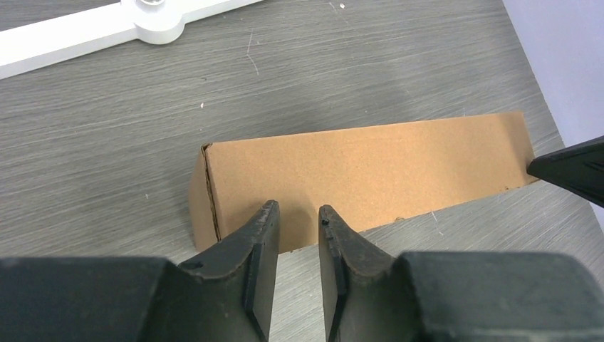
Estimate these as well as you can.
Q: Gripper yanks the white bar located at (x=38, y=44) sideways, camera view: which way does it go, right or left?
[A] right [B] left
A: [A] right
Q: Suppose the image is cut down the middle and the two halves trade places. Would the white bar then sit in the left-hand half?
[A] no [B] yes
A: [A] no
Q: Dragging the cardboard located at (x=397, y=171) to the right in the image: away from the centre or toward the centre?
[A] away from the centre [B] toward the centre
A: [A] away from the centre
